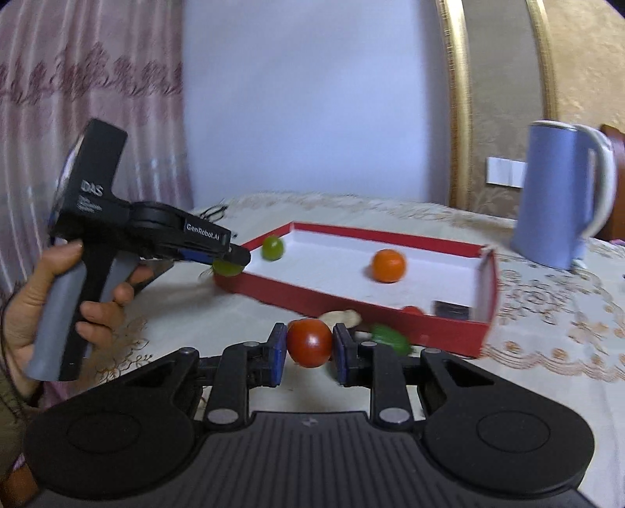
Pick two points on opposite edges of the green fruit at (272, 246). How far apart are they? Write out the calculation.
Real size ≈ 3.6 cm
Edge pixels: (272, 235), (272, 260)
Size in the image = 260 - 235 = 25 px
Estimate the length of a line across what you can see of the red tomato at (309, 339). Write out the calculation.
Real size ≈ 2.2 cm
Edge pixels: (309, 318), (309, 367)
Size in the image = 367 - 318 = 49 px
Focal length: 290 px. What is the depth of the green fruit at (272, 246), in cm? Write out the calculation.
Depth = focal length · real size / size in the image = 290 · 3.6 / 25 = 41.8 cm
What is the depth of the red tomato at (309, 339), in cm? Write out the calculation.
Depth = focal length · real size / size in the image = 290 · 2.2 / 49 = 13.0 cm
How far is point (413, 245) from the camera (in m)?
0.395
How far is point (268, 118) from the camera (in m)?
1.124
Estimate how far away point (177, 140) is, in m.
1.297
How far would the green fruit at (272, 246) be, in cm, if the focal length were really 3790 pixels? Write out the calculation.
Depth = focal length · real size / size in the image = 3790 · 3.6 / 25 = 545.8 cm
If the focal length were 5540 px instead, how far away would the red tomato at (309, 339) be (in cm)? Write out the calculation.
Depth = focal length · real size / size in the image = 5540 · 2.2 / 49 = 248.7 cm
